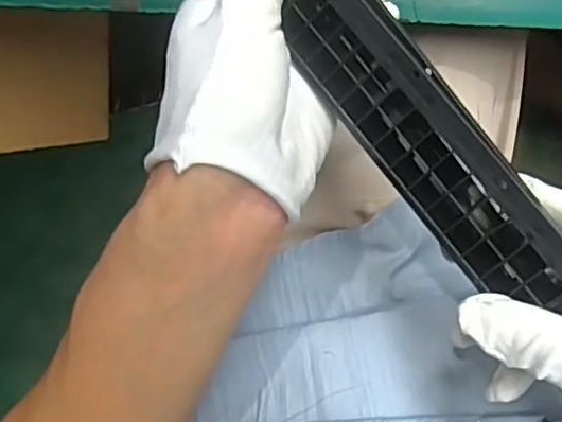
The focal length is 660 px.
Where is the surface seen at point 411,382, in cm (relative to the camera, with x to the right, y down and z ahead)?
(6.7, 8.4, 33.5)

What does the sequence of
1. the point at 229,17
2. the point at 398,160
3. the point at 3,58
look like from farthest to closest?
the point at 3,58 → the point at 398,160 → the point at 229,17

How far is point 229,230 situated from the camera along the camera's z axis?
0.247 metres

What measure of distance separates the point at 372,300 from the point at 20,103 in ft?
1.057

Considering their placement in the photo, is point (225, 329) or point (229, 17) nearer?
point (229, 17)

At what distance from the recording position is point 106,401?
0.882 feet

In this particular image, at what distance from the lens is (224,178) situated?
23.5 cm

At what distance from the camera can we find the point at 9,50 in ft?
1.722

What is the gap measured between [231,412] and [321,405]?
5.2 cm

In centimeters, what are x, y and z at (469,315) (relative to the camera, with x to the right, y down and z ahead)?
(7.2, 3.9, 24.8)

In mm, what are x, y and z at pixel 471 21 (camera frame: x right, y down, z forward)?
(107, -106, 349)

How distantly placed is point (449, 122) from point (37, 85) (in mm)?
395

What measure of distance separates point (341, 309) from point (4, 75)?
12.45 inches

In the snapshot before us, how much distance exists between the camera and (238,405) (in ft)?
1.206

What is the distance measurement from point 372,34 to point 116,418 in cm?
17.5

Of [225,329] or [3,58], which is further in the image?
[3,58]

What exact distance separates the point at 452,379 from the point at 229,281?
14.0 cm

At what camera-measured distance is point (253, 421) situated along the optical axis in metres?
0.357

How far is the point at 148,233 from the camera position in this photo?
0.793 feet

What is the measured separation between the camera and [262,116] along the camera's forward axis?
234 millimetres

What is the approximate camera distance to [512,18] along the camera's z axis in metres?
0.348

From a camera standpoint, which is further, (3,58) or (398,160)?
(3,58)

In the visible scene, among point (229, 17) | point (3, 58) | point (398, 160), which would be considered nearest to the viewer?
point (229, 17)
